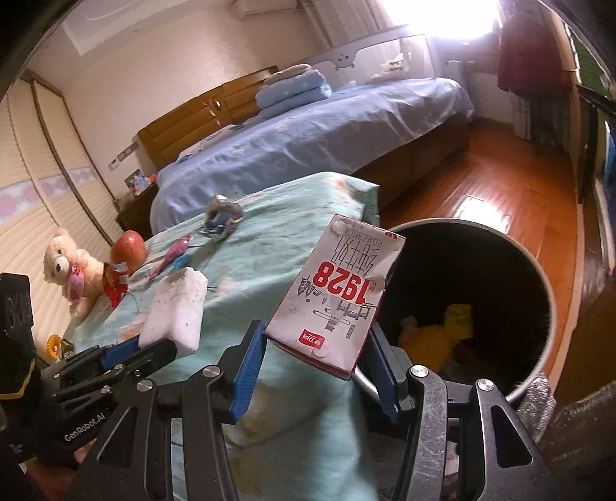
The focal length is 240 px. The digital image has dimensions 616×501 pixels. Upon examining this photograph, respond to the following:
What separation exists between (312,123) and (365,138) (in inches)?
7.65

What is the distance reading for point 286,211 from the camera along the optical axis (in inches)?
12.04

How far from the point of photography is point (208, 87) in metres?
1.82

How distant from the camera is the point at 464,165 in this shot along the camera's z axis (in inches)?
43.29

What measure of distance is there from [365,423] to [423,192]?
44.33 inches

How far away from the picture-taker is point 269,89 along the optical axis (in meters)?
1.34

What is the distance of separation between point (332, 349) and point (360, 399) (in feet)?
0.24

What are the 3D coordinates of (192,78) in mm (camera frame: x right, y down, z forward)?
(-1262, -1957, 1680)

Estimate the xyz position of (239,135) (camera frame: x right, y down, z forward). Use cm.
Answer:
(-46.1, -81.5, 128.6)

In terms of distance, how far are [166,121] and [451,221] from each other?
258.4cm

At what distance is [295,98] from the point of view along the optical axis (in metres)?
1.38

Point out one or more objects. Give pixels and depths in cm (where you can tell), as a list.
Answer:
- crumpled milk carton (339, 293): 11.7 cm
- dark trash bin (536, 367)

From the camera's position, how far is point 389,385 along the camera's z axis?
0.07m

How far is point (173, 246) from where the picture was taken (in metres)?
0.35

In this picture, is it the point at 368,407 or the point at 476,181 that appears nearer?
the point at 368,407

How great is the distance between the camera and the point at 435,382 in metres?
0.07

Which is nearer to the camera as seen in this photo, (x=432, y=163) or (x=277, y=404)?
(x=277, y=404)

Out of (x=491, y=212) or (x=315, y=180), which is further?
(x=491, y=212)
